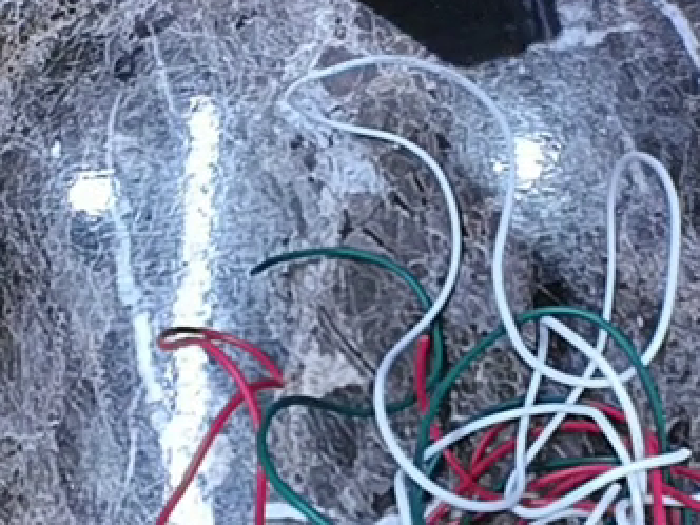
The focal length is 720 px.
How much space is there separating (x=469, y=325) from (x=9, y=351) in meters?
0.124

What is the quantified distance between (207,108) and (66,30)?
65mm

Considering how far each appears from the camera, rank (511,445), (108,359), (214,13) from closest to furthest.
(511,445), (108,359), (214,13)

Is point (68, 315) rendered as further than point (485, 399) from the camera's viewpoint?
Yes

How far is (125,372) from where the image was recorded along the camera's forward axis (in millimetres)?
178

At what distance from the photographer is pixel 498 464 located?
15.8 cm

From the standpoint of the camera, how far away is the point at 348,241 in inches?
7.13

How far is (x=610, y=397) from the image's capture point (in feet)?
0.524

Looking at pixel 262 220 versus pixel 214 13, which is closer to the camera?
pixel 262 220

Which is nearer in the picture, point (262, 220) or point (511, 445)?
point (511, 445)

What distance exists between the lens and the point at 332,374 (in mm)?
171

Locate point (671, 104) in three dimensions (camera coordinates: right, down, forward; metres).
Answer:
(0.087, -0.044, 0.182)

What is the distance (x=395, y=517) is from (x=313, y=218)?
0.077 m

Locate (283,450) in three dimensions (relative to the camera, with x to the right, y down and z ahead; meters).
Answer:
(-0.016, 0.044, 0.167)

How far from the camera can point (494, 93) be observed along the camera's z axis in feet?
0.620

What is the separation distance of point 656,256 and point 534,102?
0.052 meters

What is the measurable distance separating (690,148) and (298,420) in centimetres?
12.4

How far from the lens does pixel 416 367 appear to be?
16.9 cm

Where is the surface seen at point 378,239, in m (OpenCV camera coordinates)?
(0.007, -0.006, 0.180)

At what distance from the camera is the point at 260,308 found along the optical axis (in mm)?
179

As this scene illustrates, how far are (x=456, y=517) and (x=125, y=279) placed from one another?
0.342 ft

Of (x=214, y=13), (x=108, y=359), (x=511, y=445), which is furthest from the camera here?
(x=214, y=13)

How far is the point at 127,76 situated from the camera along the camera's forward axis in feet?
0.682
